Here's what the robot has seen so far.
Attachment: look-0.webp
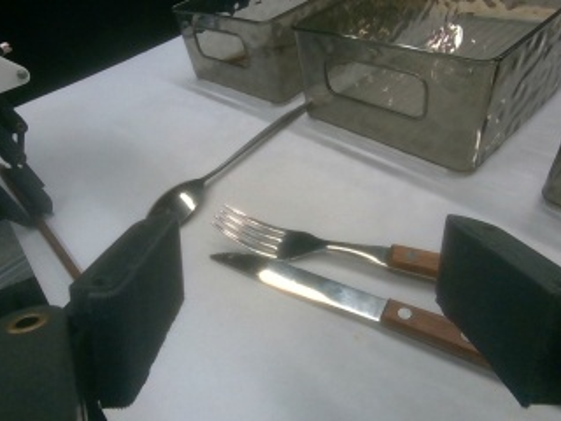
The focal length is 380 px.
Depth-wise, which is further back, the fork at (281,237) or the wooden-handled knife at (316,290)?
the fork

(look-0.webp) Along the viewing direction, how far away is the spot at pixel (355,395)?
approximately 16.3 cm

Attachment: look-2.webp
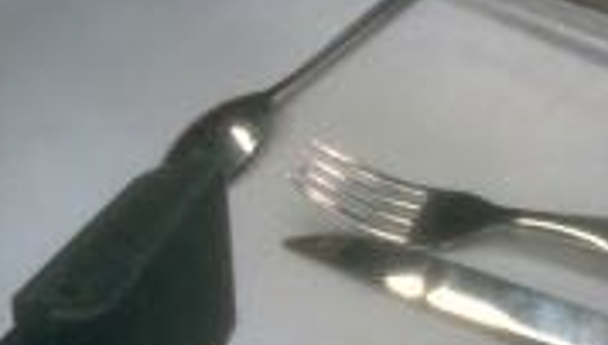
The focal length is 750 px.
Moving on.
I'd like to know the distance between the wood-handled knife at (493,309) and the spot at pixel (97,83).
approximately 21.6 cm

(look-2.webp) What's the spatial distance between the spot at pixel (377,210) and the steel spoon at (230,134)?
approximately 7.5 cm

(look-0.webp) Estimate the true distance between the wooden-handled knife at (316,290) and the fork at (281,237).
approximately 4.5 cm

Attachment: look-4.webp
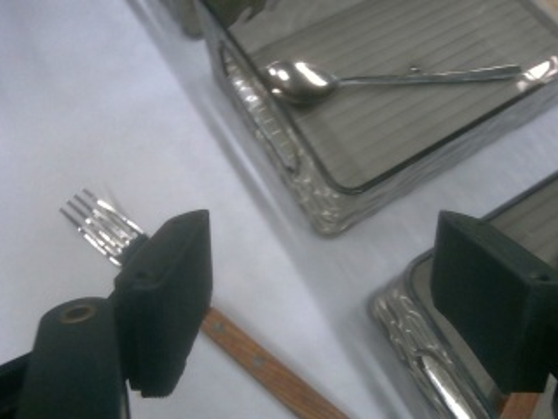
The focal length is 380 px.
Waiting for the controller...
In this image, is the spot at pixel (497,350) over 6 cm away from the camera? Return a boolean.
true

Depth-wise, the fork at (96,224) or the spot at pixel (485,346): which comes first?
the spot at pixel (485,346)

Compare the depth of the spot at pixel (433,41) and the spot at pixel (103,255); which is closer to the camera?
the spot at pixel (103,255)

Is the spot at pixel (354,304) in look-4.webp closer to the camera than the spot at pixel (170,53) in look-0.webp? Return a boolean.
true

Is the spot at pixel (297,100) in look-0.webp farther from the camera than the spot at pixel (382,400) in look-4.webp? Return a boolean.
true

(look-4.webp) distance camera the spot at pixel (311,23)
approximately 28.6 cm

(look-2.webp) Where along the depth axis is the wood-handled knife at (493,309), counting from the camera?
approximately 19.6 cm

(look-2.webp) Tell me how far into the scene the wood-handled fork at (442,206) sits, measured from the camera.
approximately 22.7 cm

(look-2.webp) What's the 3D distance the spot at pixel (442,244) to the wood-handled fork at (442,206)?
approximately 1.4 cm

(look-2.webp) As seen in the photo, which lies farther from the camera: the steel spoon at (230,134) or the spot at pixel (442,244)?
the steel spoon at (230,134)

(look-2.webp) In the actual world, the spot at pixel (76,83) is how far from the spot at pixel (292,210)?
approximately 14.6 cm

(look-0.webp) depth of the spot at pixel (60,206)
approximately 30.2 cm

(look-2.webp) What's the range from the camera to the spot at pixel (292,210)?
approximately 25.0 cm

